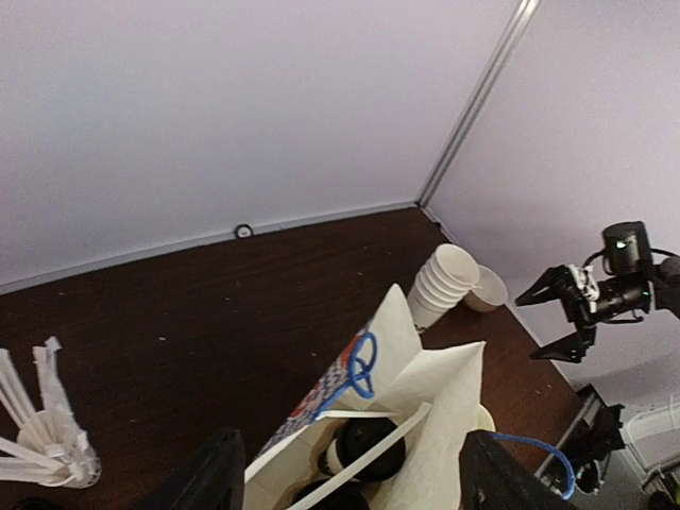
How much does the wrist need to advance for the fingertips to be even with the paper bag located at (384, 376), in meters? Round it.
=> 0.20 meters.
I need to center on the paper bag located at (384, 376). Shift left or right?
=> I'm going with right.
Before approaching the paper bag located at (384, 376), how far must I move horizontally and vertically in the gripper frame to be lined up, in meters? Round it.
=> It's 0.03 meters right and 0.15 meters down.
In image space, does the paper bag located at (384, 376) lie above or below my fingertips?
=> The paper bag located at (384, 376) appears above the fingertips in the photo.
